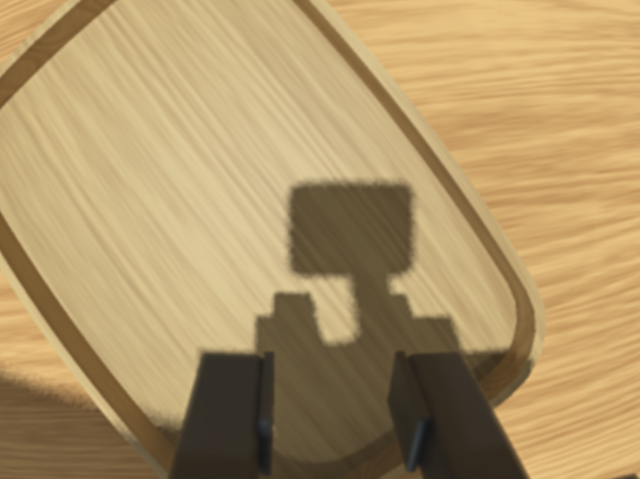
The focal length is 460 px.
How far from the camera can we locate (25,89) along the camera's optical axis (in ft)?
0.544

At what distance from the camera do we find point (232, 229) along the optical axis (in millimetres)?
173

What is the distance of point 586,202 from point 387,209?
9.3 cm

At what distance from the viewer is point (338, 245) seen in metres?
0.175

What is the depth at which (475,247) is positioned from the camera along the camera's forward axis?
0.580 ft

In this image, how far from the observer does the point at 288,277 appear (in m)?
0.175

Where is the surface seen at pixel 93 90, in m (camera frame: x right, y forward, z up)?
(-0.092, 0.167, 0.062)

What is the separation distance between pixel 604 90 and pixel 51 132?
246 millimetres

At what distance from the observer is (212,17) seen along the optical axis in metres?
0.167

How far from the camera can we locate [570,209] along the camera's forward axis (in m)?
0.180

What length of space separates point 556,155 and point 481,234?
5.3 cm

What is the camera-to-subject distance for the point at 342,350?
0.583 ft

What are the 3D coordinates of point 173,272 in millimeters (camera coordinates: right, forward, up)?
(-57, 173, -13)
